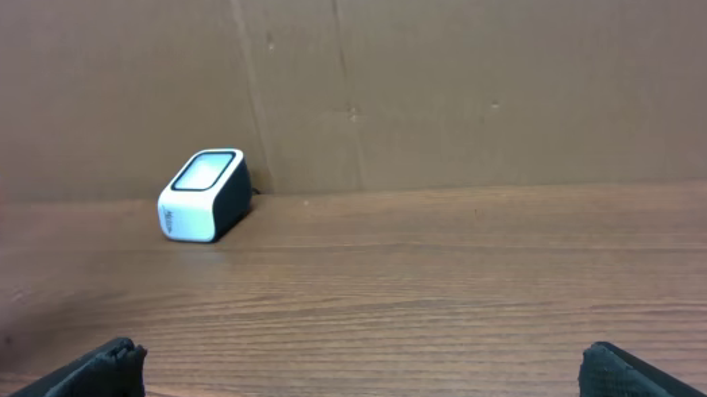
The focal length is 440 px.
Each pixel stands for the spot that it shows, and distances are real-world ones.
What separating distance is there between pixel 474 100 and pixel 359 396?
1.337 ft

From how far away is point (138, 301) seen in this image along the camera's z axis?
48.1 centimetres

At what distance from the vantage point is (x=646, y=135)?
53.7cm

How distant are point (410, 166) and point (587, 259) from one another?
281 mm

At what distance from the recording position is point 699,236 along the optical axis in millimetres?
429

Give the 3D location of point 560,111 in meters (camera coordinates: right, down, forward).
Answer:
(0.268, -0.112, 0.552)

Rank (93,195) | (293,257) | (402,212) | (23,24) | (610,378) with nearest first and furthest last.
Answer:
1. (610,378)
2. (293,257)
3. (402,212)
4. (23,24)
5. (93,195)

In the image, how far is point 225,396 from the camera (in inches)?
13.37

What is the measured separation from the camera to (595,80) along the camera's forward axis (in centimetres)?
52.7

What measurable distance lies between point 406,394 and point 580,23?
0.462 m

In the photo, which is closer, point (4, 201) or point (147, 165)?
point (147, 165)

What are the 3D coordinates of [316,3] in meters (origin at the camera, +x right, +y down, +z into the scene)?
(-0.048, -0.255, 0.575)

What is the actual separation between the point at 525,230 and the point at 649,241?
0.405 ft

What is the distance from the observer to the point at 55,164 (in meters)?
0.823

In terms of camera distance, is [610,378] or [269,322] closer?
[610,378]

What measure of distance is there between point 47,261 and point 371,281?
0.457 m

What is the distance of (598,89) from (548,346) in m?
0.354

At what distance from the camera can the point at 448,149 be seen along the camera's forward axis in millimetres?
612

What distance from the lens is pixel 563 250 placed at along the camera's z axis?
0.447 meters

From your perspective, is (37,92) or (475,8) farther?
(37,92)

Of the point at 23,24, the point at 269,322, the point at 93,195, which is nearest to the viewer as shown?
the point at 269,322

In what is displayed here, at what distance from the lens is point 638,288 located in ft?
1.230

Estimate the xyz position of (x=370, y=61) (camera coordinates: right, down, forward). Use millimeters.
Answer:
(24, -184, 589)
